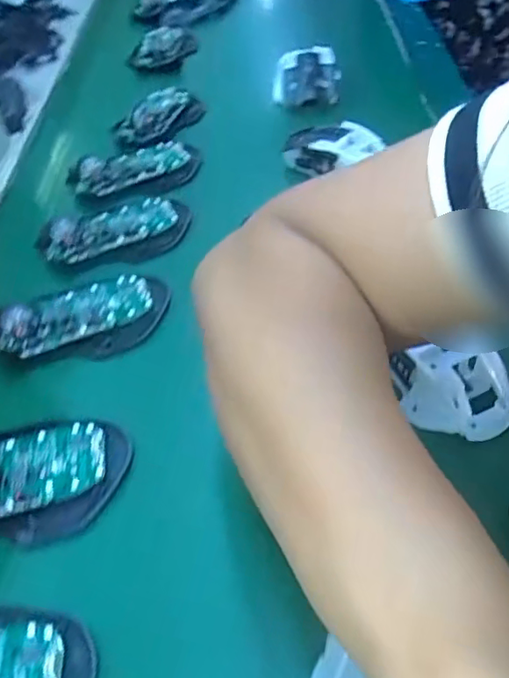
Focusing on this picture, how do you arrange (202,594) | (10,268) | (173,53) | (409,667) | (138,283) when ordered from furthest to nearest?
(173,53) → (10,268) → (138,283) → (202,594) → (409,667)

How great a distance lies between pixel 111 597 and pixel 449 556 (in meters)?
0.21

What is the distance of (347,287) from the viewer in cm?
23.8

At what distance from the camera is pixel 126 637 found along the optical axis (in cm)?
30.1

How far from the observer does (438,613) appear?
14.5 cm

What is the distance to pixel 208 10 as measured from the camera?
793mm

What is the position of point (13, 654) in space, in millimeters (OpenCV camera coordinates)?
(-106, 142, 286)

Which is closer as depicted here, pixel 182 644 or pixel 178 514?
pixel 182 644

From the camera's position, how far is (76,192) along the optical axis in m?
0.53

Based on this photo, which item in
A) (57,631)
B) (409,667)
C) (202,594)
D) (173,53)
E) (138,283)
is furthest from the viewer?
(173,53)

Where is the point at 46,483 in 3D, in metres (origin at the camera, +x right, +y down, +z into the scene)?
(-0.111, 0.078, 0.341)

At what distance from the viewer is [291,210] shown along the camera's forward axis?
0.26 m

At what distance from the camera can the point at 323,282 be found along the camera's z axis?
23.7 centimetres

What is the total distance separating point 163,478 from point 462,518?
213mm

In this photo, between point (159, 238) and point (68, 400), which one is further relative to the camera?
point (159, 238)

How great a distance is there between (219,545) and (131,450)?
0.249ft

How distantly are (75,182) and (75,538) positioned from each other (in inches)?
12.58

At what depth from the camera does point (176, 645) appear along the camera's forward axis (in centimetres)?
30.2

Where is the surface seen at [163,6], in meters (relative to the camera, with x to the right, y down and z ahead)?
(-0.116, -0.446, 0.804)

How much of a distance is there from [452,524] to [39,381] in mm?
298

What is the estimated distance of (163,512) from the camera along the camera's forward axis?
13.45 inches

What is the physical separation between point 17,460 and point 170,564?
0.347 feet

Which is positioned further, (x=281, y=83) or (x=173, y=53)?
(x=173, y=53)
